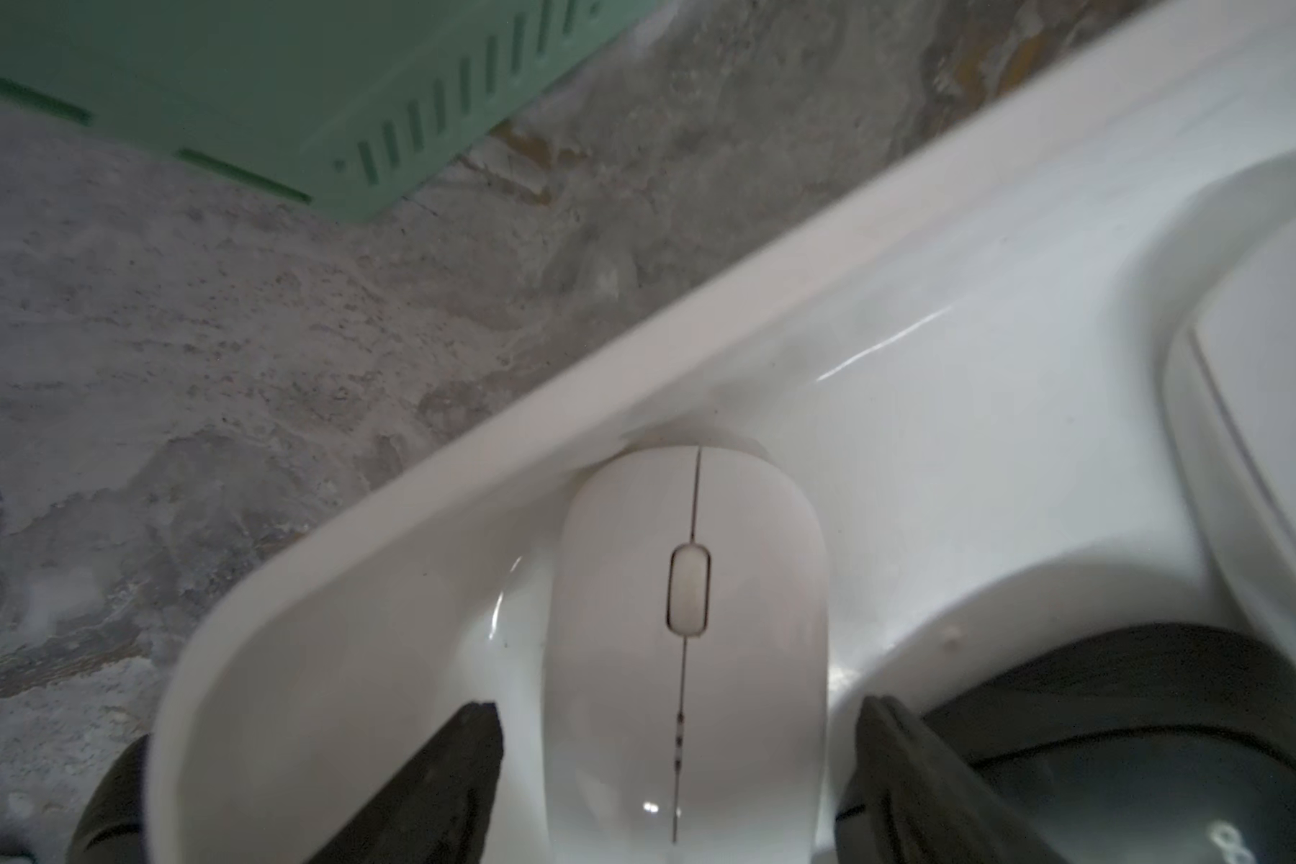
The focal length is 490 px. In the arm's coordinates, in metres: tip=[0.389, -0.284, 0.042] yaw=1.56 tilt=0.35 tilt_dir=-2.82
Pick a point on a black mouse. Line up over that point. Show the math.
Black mouse: pixel (1159, 745)
Going straight down, the gripper lands at: (679, 715)
Offset right in the picture ≈ 0.085 m
Offset up in the picture ≈ 0.002 m
Picture right, in the arm's axes = (cos(yaw), sin(yaw)) = (cos(1.56), sin(1.56)) = (0.011, 1.000)
Picture up, in the arm's axes = (-sin(yaw), cos(yaw)) = (-1.000, 0.011)
Move = offset right * picture right + offset up * picture up = 0.085 * (0.011, 1.000) + 0.002 * (-1.000, 0.011) = (-0.001, 0.085) m
New position = tip + move = (0.389, -0.284) + (-0.001, 0.085) = (0.388, -0.199) m
Distance to move = sqrt((-0.001)^2 + 0.085^2) = 0.085 m
Lined up before the move (within 0.02 m)? 0.085 >= 0.02, so no
